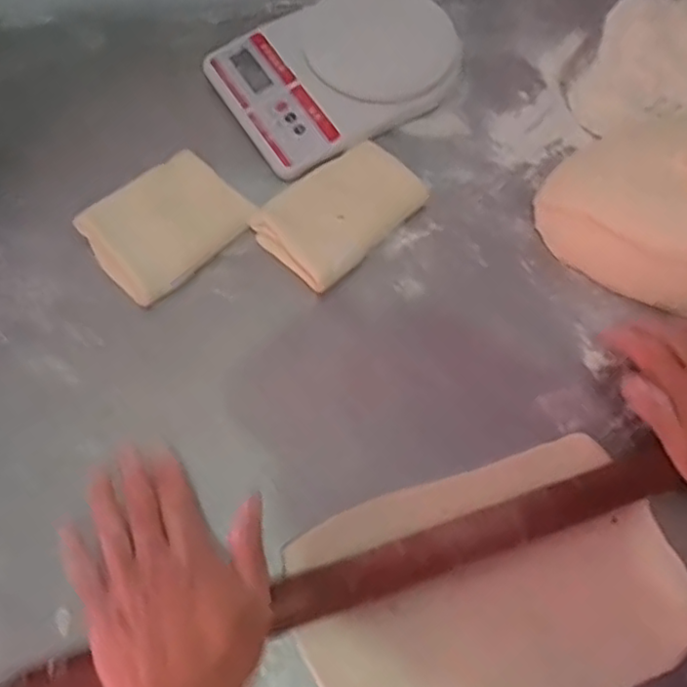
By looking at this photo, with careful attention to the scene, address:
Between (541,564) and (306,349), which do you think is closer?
(541,564)

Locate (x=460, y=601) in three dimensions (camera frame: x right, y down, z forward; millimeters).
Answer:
(75, 167, 428)

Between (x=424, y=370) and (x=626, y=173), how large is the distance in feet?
0.785

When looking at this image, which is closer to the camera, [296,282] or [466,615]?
[466,615]

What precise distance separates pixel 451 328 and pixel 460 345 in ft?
0.052

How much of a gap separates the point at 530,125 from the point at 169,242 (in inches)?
13.58

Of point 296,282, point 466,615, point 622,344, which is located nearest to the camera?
point 466,615

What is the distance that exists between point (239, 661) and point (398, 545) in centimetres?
11.7

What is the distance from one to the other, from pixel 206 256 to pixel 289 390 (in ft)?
0.416

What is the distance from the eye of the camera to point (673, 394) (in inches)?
17.29

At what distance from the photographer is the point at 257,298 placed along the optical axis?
51.8 centimetres

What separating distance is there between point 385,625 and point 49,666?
0.197 metres

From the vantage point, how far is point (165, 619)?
35.7cm

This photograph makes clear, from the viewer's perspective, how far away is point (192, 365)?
19.26 inches

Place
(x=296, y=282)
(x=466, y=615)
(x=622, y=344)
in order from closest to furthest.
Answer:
(x=466, y=615) → (x=622, y=344) → (x=296, y=282)

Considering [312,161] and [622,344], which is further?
[312,161]

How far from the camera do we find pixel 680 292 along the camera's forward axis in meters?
0.510

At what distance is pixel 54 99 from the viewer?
616mm

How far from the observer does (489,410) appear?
19.52 inches

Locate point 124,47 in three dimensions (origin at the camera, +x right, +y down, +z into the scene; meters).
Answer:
(-0.214, -0.289, 0.648)

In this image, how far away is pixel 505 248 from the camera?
54.9 cm

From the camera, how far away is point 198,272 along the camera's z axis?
0.521m

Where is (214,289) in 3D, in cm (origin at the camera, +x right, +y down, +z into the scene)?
(-10.1, -4.2, 51.8)
